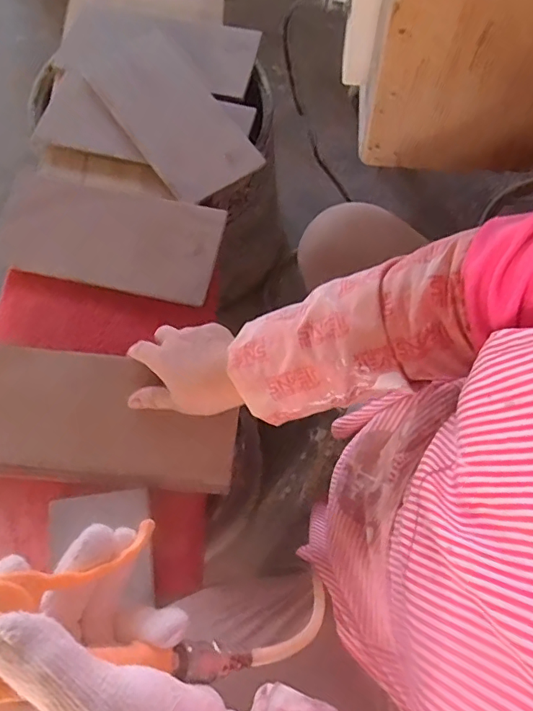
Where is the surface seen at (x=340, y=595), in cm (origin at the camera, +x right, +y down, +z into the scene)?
(6.8, 21.8, 44.9)

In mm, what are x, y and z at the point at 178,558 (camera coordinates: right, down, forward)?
(-89, 208, 515)

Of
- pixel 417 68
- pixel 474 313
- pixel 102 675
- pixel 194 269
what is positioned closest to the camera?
pixel 102 675

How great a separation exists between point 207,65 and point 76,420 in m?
0.513

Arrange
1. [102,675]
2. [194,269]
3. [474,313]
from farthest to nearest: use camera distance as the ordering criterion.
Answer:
[194,269]
[474,313]
[102,675]

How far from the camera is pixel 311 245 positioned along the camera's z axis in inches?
23.97

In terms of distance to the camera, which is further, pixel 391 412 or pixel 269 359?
pixel 391 412

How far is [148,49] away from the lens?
0.694m

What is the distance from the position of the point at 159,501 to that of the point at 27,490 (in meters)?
0.139

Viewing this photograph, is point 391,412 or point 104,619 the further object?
point 391,412

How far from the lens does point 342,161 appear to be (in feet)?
3.470

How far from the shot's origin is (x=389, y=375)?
0.399 meters

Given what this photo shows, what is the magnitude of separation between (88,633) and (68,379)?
31.5 centimetres

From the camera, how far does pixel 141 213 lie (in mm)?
639

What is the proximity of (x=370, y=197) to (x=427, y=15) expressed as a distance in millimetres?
697

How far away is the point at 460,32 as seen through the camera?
445 millimetres

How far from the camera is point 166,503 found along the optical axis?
52.9cm

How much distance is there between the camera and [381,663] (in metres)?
0.412

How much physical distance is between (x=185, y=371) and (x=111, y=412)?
4.12 inches

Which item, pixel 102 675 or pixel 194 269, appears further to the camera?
pixel 194 269

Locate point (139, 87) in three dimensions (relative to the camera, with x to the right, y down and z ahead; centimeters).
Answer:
(-17.2, -36.6, 68.8)

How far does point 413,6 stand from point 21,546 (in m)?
0.628

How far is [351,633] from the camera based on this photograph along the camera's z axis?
428mm
